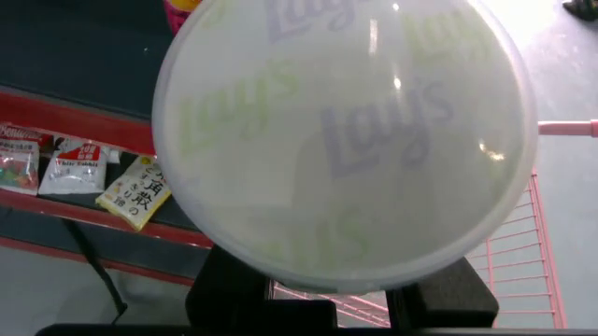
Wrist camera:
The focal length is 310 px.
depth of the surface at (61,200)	70cm
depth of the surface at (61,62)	37cm
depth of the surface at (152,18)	43cm
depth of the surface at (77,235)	104cm
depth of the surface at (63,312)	105cm
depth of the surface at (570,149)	175cm
